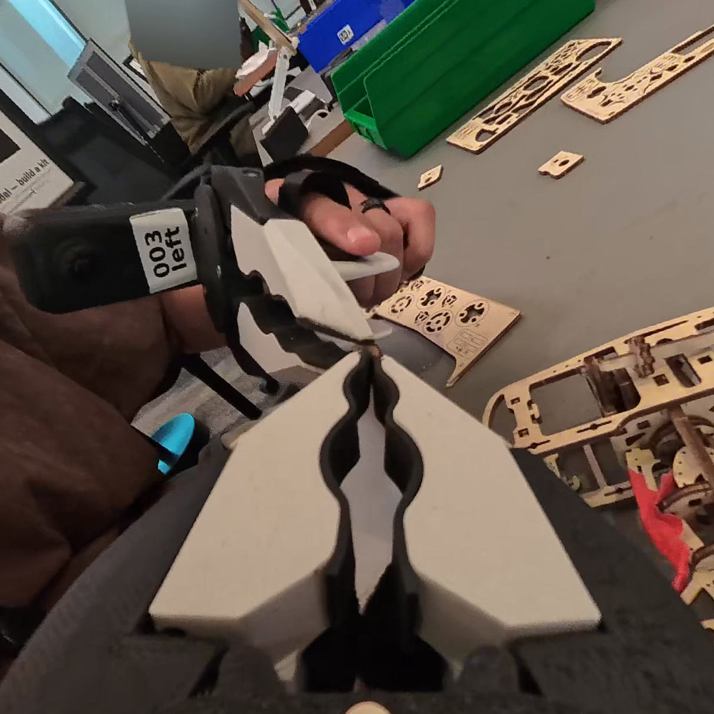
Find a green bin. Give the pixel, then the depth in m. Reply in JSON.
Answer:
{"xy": [477, 57], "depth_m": 0.574}

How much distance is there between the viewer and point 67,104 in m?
1.537

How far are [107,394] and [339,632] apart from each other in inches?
11.52

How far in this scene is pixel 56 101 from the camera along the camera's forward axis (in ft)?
15.302

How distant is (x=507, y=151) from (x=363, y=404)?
0.426m

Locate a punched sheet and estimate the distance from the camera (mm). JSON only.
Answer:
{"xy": [447, 319], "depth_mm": 338}

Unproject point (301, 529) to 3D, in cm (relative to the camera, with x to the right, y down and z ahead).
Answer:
(-0.9, 2.9, 7.6)

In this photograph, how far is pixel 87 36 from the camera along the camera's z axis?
4533 millimetres

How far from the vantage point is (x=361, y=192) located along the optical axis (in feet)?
0.880

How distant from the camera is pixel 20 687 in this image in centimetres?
5.5

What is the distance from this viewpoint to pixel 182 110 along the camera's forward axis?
1.967 metres

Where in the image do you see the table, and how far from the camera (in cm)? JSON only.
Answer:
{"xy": [667, 222], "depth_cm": 28.1}

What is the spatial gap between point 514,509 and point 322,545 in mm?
33

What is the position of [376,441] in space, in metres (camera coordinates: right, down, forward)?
(0.013, 0.056, 0.299)

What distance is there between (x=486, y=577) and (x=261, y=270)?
0.501 feet

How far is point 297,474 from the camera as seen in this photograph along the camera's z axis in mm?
88

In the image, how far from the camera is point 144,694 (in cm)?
5.3
